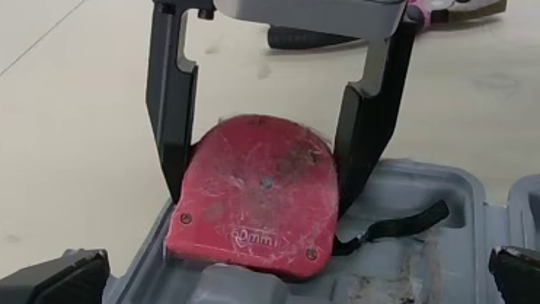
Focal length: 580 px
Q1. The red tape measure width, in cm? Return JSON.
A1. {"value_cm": 5.6}

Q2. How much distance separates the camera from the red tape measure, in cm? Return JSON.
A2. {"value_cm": 20.4}

